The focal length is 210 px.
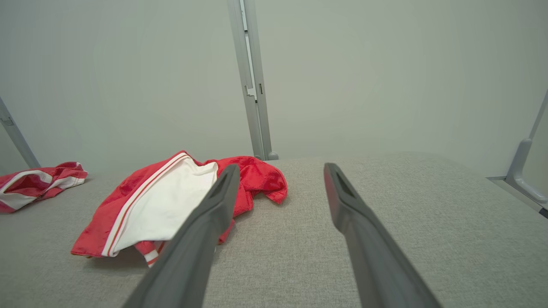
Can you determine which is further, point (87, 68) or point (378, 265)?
point (87, 68)

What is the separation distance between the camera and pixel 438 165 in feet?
1.324

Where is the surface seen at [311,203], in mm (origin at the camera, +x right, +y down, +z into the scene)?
(58, 77, 321)

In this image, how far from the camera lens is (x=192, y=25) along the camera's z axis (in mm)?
576

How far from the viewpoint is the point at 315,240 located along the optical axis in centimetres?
26.2

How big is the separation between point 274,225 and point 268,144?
1.494ft

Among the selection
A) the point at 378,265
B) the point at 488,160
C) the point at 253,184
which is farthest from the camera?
the point at 488,160

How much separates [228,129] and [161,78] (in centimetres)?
25.9

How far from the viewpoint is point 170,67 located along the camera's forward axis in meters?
0.631

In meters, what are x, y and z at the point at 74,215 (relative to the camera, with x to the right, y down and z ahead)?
(-0.352, 0.110, 0.358)

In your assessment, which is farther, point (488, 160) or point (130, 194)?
point (488, 160)

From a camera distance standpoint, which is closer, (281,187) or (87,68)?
(281,187)

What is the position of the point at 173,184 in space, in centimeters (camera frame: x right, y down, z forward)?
(-13.6, 4.2, 28.3)

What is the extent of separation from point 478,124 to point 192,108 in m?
0.930

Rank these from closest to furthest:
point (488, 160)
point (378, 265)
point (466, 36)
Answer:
point (378, 265), point (466, 36), point (488, 160)

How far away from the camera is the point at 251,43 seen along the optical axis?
0.584 metres

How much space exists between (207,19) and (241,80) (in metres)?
0.181

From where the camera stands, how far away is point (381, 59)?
0.584 m

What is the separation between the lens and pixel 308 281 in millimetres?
219

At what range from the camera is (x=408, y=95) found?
2.050 feet

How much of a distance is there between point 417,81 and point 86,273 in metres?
0.823

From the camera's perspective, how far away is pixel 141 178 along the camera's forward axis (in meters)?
0.294

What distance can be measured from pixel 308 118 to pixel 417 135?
36.2cm
